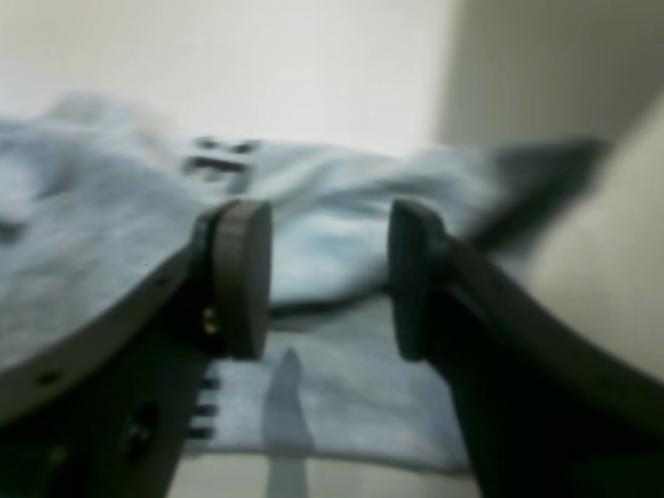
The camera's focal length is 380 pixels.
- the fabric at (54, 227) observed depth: 203 mm
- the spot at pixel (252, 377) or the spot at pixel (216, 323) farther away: the spot at pixel (252, 377)
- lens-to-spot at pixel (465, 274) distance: 82 mm
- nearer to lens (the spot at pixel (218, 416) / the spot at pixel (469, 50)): the spot at pixel (218, 416)
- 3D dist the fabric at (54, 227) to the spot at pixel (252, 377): 135 mm
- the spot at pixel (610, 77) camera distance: 230 mm
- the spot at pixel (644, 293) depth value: 208 mm
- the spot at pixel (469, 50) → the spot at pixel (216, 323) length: 232 mm
